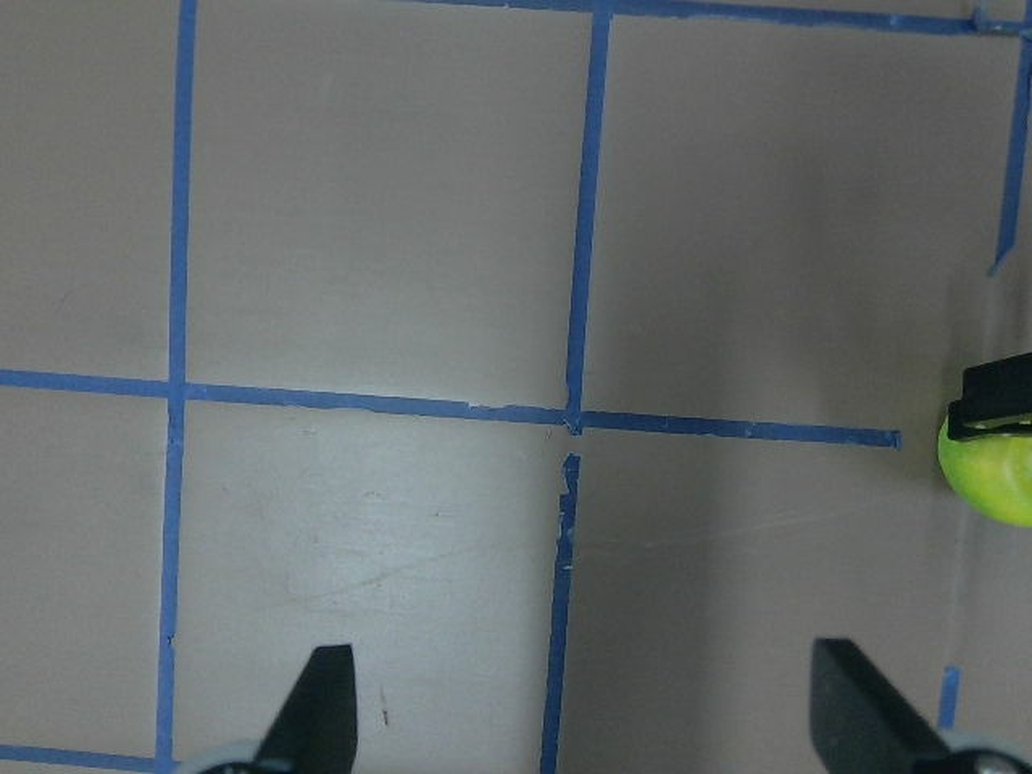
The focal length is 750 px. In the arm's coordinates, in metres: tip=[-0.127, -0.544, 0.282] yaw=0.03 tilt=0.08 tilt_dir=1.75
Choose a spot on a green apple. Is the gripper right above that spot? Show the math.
Green apple: at (987, 468)
Going straight down, the gripper lands at: (551, 470)
Gap right in the picture ≈ 0.225 m
Gap up in the picture ≈ 0.005 m
Picture right, in the arm's axes = (cos(yaw), sin(yaw)) = (cos(0.03), sin(0.03)) = (1.000, 0.030)
Picture up, in the arm's axes = (-sin(yaw), cos(yaw)) = (-0.030, 1.000)
Move = gap right · picture right + gap up · picture up = 0.225 · (1.000, 0.030) + 0.005 · (-0.030, 1.000) = (0.225, 0.012) m
Target = tip + move = (-0.127, -0.544) + (0.225, 0.012) = (0.098, -0.532) m
Length of the move = √(0.225² + 0.012²) = 0.225 m
Lined up (within 0.02 m)? 0.225 ≥ 0.02, so no
